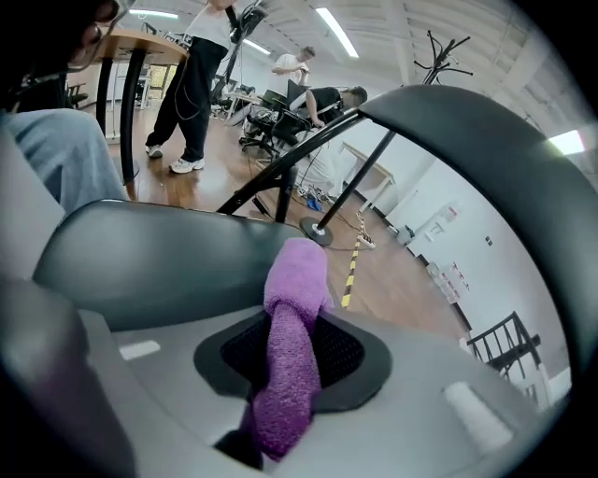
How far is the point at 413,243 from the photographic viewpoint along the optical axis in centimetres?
219.9

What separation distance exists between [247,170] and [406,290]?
6.626 feet

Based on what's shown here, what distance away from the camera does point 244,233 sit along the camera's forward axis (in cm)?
18.7

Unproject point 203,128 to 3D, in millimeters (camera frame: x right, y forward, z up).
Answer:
(-600, 672, 686)

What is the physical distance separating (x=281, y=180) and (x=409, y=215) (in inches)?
114.68

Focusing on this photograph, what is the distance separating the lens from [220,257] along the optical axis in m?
0.15

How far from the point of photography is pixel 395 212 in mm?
2349

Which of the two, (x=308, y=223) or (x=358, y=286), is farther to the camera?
(x=308, y=223)

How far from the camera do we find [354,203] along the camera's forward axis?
2.34m

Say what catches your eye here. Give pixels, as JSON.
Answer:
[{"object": "purple cloth", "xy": [285, 374]}]

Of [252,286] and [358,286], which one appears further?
[358,286]

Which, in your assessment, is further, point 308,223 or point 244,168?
point 244,168

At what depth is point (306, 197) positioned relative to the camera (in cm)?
142.4

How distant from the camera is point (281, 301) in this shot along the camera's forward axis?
8.1 cm

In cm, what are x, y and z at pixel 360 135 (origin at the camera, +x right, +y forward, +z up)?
(124.2, 230.2, 196.5)

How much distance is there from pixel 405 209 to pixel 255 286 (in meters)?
2.98

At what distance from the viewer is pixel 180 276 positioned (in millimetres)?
109

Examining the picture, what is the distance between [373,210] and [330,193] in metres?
1.67
